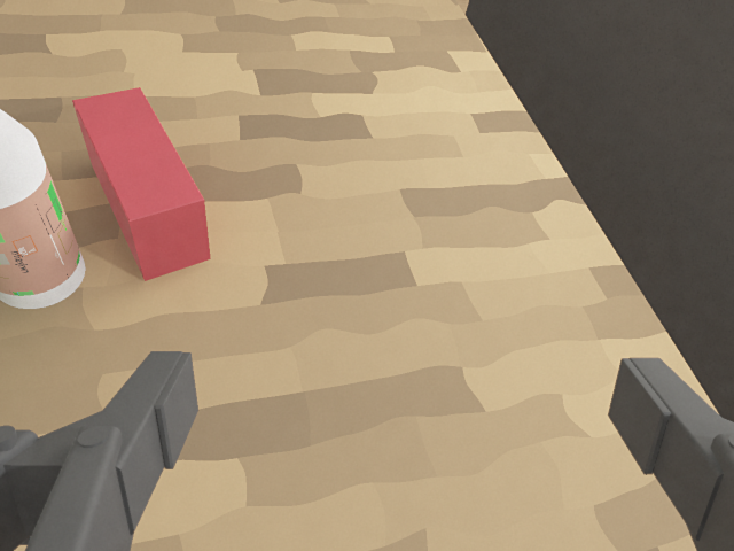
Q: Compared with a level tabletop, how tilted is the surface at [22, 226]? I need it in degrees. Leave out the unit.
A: 90
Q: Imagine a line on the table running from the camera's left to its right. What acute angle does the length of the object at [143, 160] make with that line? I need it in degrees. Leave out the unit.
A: 59
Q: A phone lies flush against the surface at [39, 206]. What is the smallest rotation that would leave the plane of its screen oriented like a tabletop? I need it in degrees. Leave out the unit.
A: 90
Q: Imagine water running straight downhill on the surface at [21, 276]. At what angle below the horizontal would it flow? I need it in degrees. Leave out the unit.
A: 90
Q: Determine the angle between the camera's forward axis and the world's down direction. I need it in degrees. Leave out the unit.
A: 38
